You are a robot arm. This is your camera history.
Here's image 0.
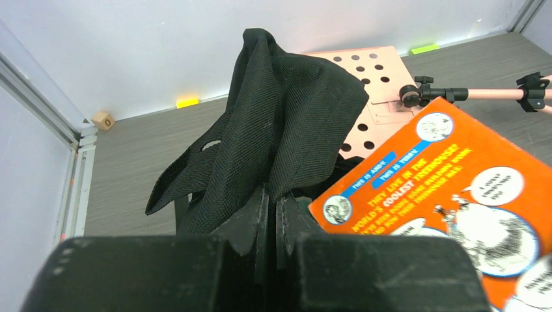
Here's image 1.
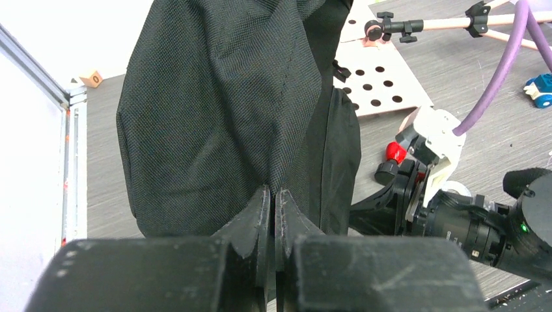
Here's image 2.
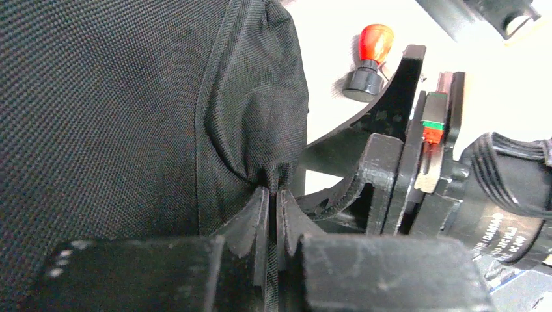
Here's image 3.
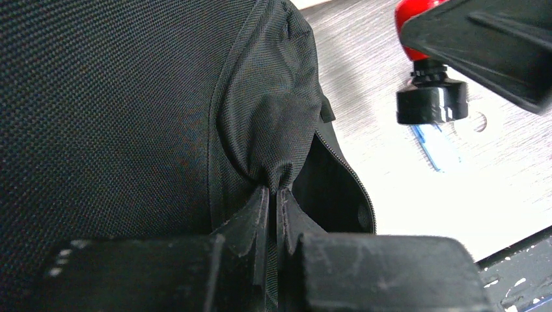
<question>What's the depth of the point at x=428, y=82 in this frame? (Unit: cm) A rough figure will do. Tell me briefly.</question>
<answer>It's roughly 17 cm from the lens.</answer>
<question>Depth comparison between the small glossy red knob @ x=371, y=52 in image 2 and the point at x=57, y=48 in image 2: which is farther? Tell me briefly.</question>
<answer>My answer is the small glossy red knob @ x=371, y=52 in image 2.</answer>
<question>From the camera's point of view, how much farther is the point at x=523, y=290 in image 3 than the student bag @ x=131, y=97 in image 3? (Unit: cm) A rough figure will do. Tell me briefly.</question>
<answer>22 cm more distance.</answer>
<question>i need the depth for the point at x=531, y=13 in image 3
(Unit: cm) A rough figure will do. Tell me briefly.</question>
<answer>It's 12 cm away.</answer>
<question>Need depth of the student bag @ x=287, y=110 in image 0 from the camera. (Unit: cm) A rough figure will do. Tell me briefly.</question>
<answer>The depth is 15 cm.</answer>
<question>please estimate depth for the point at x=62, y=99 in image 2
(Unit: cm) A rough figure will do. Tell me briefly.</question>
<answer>9 cm from the camera.</answer>
